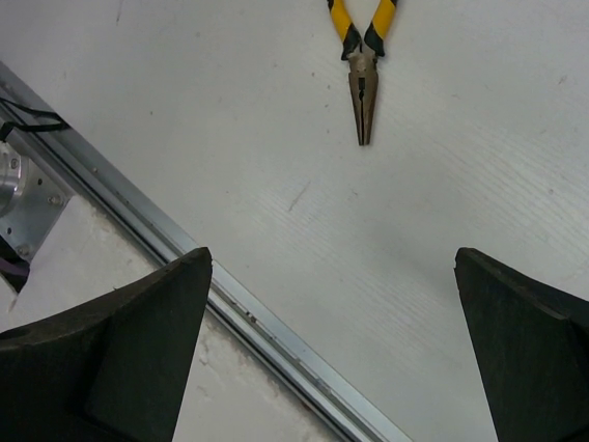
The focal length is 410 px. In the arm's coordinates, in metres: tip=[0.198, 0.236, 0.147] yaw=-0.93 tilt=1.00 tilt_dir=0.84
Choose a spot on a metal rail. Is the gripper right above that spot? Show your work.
Metal rail: at (346, 411)
Where the gripper would land: (397, 252)
Gap right in the picture ≈ -0.042 m
Gap up in the picture ≈ -0.118 m
Picture right, in the arm's axes = (cos(yaw), sin(yaw)) = (cos(-0.93), sin(-0.93)) = (0.598, -0.802)
Picture up, in the arm's axes = (-sin(yaw), cos(yaw)) = (0.802, 0.598)
Move = gap right × picture right + gap up × picture up = -0.042 × (0.598, -0.802) + (-0.118) × (0.802, 0.598) = (-0.120, -0.037) m
Target = tip + move = (0.198, 0.236) + (-0.120, -0.037) = (0.078, 0.199) m
Length of the move = √((-0.120)² + (-0.037)²) = 0.126 m
Lined up (within 0.02 m)? 0.126 ≥ 0.02, so no
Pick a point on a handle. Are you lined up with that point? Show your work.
Handle: at (376, 32)
Where the gripper would land: (397, 252)
Gap right in the picture ≈ -0.007 m
Gap up in the picture ≈ 0.165 m
Picture right, in the arm's axes = (cos(yaw), sin(yaw)) = (cos(-0.93), sin(-0.93)) = (0.598, -0.802)
Picture up, in the arm's axes = (-sin(yaw), cos(yaw)) = (0.802, 0.598)
Move = gap right × picture right + gap up × picture up = -0.007 × (0.598, -0.802) + 0.165 × (0.802, 0.598) = (0.128, 0.104) m
Target = tip + move = (0.198, 0.236) + (0.128, 0.104) = (0.326, 0.340) m
Length of the move = √(0.128² + 0.104²) = 0.165 m
Lined up (within 0.02 m)? 0.165 ≥ 0.02, so no
